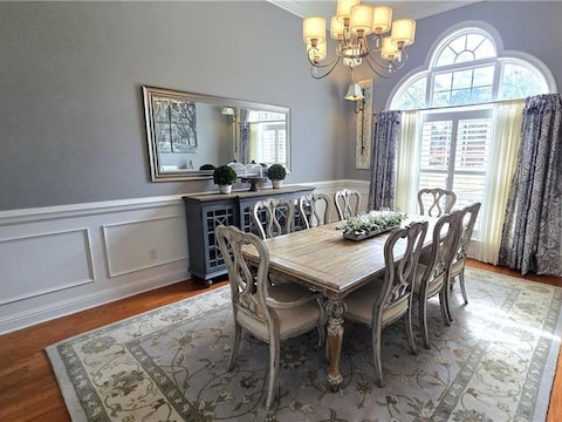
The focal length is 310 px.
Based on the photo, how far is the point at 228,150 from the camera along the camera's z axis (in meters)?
3.66

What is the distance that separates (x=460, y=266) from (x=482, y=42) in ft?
9.63

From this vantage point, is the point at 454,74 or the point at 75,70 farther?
the point at 454,74

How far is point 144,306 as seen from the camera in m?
3.00

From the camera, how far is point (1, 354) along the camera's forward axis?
239cm

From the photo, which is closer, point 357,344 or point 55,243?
point 357,344

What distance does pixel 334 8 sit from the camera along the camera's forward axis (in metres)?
4.03

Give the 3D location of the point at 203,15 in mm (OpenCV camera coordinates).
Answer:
(-773, -2004, 3278)

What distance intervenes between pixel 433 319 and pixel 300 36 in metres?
3.85

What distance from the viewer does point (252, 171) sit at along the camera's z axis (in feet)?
12.7

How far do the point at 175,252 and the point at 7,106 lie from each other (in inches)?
69.5

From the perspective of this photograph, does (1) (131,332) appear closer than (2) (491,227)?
Yes

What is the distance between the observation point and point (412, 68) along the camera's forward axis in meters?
4.08

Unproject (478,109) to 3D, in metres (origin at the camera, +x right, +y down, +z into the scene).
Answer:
(2.47, -1.26, 3.56)

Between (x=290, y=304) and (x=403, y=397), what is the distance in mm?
846

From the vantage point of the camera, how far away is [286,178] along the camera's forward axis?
4333 millimetres

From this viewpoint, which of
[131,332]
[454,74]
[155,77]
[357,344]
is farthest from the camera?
[454,74]

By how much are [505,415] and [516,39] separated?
150 inches

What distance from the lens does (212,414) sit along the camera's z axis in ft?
5.57

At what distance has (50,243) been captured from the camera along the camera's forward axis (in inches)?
109

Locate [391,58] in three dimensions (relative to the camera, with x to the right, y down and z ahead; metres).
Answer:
(0.85, -1.17, 2.26)

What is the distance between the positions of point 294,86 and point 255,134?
3.20 feet

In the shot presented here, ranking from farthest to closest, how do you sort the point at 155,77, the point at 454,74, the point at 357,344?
1. the point at 454,74
2. the point at 155,77
3. the point at 357,344
